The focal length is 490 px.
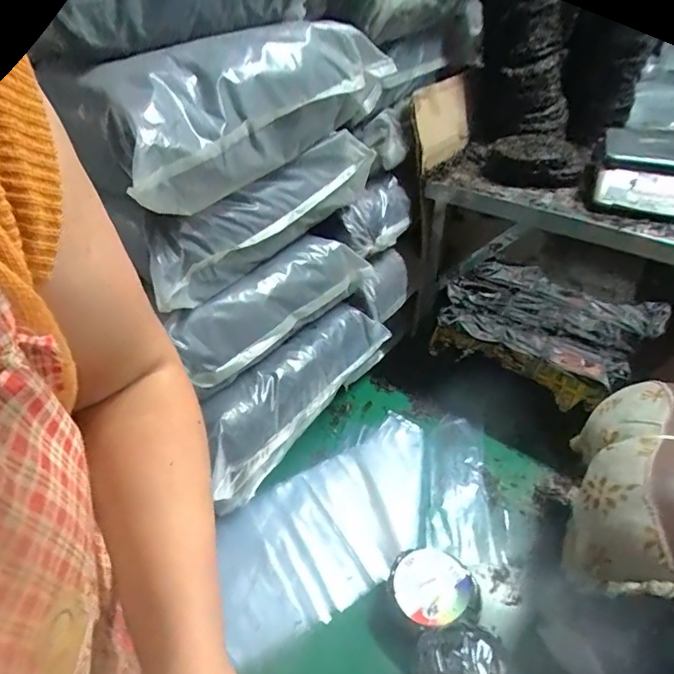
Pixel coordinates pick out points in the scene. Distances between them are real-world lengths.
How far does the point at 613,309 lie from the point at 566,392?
27.6 cm

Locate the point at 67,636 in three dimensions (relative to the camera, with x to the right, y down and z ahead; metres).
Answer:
(-0.117, 0.130, 0.205)

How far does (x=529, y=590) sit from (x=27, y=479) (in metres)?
1.12

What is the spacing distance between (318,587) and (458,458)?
1.618ft

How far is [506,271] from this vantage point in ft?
4.73

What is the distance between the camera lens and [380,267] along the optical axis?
4.440ft

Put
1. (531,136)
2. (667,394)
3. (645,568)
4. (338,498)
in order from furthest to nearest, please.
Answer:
1. (531,136)
2. (338,498)
3. (667,394)
4. (645,568)

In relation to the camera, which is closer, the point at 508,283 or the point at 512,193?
the point at 512,193

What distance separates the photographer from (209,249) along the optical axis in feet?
2.97

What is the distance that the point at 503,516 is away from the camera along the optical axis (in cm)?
116.5

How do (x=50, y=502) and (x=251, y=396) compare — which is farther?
(x=251, y=396)

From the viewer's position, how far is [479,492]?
1.22 meters

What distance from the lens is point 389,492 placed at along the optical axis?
121.8 centimetres

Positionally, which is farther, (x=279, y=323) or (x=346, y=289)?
(x=346, y=289)

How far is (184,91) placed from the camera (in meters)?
0.76

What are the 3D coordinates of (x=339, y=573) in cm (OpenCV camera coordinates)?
(0.6, 52.8, 107.2)

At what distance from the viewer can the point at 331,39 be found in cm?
94.0

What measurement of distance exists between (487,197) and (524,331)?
1.441 feet

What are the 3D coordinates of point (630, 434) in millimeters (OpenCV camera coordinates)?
(536, 180, 895)

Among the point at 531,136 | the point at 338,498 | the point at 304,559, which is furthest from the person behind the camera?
the point at 531,136

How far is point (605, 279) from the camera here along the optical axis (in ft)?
4.00

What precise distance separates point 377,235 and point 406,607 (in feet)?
2.86

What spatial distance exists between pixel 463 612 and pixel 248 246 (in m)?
0.84
